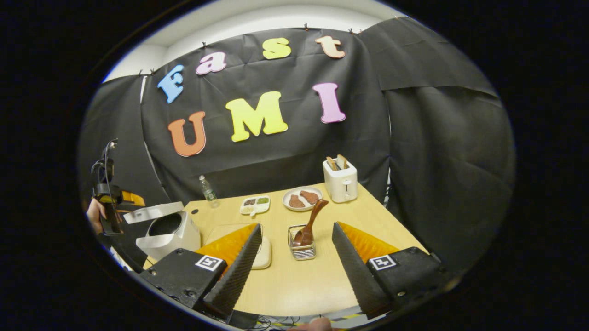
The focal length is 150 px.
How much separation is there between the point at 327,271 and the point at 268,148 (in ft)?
2.587

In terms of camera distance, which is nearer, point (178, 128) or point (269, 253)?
point (269, 253)

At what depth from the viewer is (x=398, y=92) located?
2.220ft

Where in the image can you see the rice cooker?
(184,236)

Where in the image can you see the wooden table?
(299,285)

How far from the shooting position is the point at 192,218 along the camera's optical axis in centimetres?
66.4

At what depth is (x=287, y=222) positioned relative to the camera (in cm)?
58.8

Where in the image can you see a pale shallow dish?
[266,255]

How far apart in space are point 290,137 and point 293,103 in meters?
0.254

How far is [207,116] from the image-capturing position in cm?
77.7

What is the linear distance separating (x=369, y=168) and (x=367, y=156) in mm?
105

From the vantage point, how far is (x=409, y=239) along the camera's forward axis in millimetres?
333

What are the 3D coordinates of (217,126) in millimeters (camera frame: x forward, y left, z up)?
(811, 492, 310)

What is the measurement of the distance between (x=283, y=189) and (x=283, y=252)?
56.1 centimetres

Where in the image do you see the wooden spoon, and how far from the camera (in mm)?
(313,218), 406 mm

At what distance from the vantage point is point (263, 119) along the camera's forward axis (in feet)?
2.800

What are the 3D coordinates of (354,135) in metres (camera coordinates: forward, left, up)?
(0.932, -0.406, 0.259)

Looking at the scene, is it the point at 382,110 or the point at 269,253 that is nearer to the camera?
the point at 269,253

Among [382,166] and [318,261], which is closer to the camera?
[318,261]

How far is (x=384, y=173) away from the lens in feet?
3.431

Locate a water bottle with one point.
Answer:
(208, 188)

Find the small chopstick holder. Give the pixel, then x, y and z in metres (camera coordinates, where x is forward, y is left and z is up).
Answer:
(301,252), at (0.373, -0.019, -0.279)

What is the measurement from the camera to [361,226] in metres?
0.478
